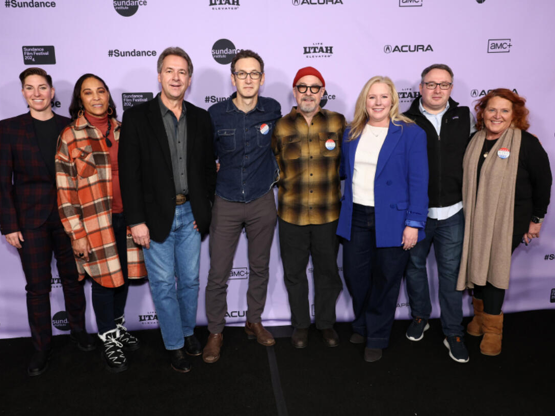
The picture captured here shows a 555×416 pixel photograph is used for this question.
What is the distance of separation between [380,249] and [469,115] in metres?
1.10

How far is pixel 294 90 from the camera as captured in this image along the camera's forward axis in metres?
2.52

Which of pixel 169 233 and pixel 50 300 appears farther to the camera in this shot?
pixel 50 300

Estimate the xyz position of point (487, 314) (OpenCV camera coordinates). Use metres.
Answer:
(1.48, 0.76, 2.68)

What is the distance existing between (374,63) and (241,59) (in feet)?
3.73

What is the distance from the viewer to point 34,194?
94.3 inches

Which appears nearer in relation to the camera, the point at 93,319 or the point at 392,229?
the point at 392,229

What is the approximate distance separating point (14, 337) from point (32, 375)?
719 millimetres

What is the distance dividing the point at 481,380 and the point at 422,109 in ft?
5.88

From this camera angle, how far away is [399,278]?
252 centimetres

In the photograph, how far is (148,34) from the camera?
275cm

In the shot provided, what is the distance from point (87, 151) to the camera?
2.27m

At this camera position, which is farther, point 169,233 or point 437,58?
point 437,58

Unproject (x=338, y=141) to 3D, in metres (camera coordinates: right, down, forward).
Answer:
(0.40, -0.45, 2.51)

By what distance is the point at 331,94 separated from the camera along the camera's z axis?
116 inches

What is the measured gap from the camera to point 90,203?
2.30 metres

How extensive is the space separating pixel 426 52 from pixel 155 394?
311 centimetres

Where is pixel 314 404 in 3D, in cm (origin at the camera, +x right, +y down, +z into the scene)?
(21, 115, 220)

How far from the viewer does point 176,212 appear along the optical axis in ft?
7.71

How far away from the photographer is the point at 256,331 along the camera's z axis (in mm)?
2827

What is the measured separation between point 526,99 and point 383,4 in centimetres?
139
